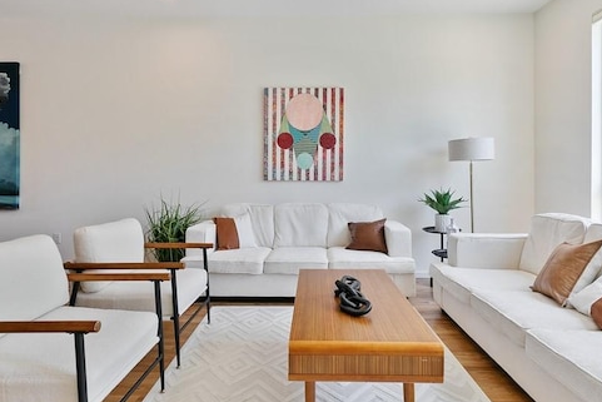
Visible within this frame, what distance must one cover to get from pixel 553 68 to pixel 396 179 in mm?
1901

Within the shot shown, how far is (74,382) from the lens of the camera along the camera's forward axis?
1307 mm

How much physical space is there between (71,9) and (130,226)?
2.75m

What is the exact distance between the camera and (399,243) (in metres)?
3.22

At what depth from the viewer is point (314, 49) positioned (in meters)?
3.91

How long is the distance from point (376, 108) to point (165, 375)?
10.4ft

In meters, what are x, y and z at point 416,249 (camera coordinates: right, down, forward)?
(1.28, 0.53, 4.05)

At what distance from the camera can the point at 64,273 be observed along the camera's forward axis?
197 cm

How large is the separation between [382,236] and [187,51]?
290 cm

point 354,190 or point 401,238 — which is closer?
point 401,238

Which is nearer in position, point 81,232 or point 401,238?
point 81,232

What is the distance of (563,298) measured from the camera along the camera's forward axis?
201 cm

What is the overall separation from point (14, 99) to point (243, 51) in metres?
2.62

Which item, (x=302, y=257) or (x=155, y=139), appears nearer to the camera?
(x=302, y=257)

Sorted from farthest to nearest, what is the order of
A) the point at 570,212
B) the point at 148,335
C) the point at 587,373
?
1. the point at 570,212
2. the point at 148,335
3. the point at 587,373

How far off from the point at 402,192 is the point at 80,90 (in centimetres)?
379

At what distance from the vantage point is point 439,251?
3566mm

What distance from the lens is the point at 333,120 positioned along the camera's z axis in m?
3.95

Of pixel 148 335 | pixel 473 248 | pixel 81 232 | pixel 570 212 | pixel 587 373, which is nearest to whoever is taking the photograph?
pixel 587 373

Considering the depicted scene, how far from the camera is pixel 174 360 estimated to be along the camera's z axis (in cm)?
231

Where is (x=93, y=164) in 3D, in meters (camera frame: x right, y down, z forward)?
(-2.35, -0.42, 4.04)

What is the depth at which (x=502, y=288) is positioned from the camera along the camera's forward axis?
2322mm

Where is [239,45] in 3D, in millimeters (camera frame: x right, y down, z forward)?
(-686, -1741, 3923)
